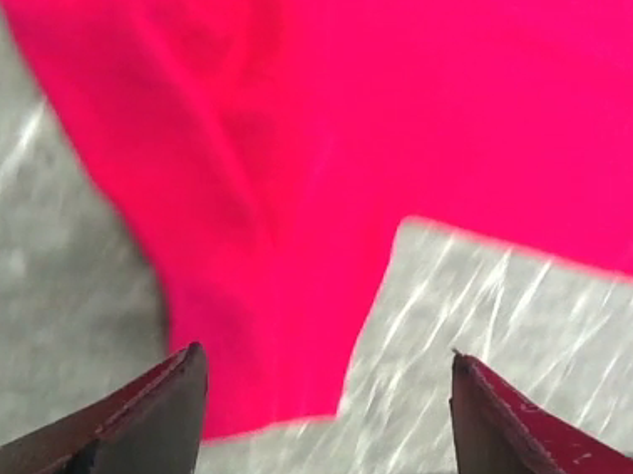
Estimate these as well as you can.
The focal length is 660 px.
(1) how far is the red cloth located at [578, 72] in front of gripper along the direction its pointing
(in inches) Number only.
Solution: 9.9
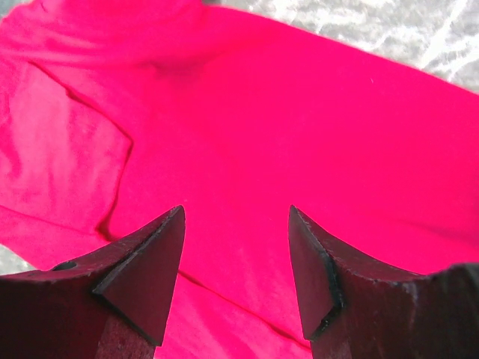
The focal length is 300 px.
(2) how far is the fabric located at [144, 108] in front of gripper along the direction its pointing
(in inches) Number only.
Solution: 5.9
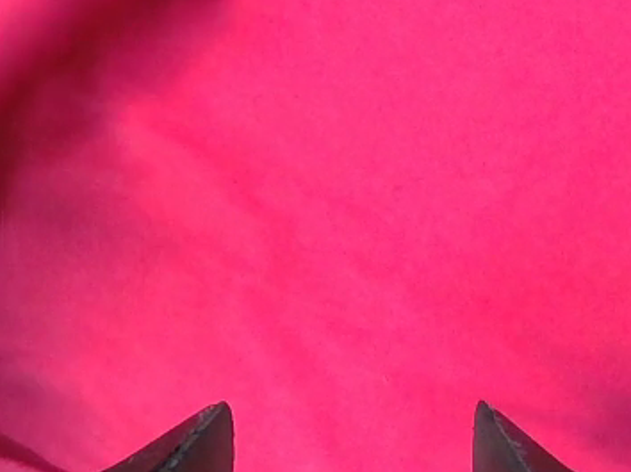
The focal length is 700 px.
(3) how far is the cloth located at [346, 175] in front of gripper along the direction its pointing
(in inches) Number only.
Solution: 3.3
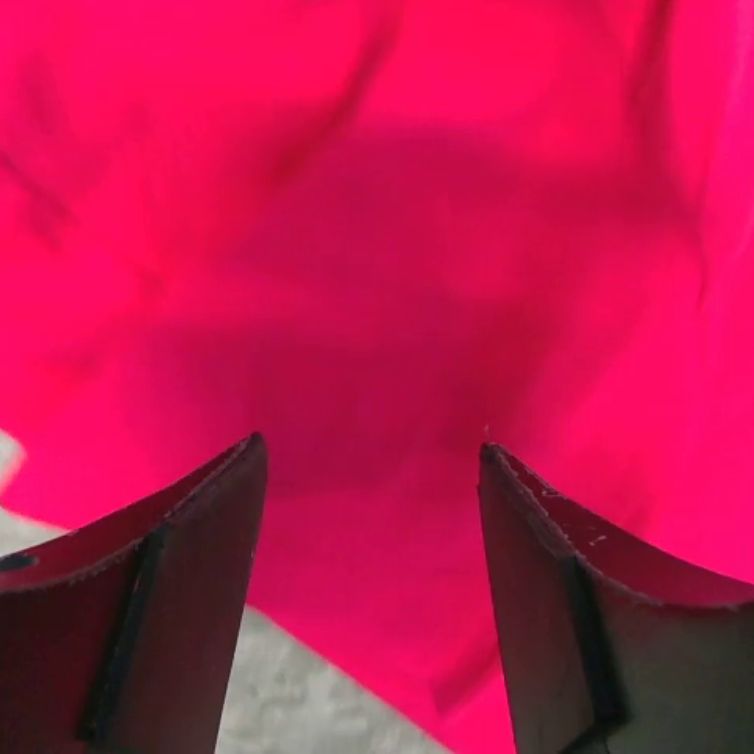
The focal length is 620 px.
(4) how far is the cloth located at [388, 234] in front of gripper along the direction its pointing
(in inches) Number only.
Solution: 2.2
